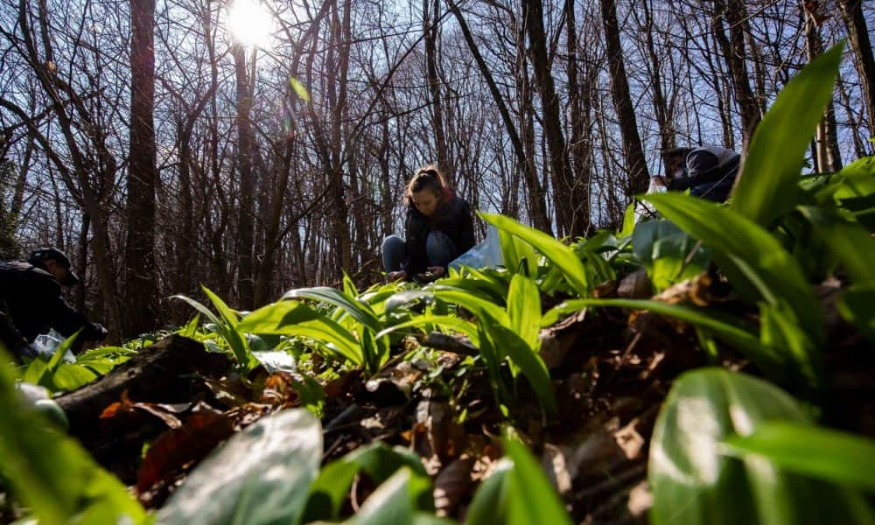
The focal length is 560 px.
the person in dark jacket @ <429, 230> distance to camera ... 442 cm
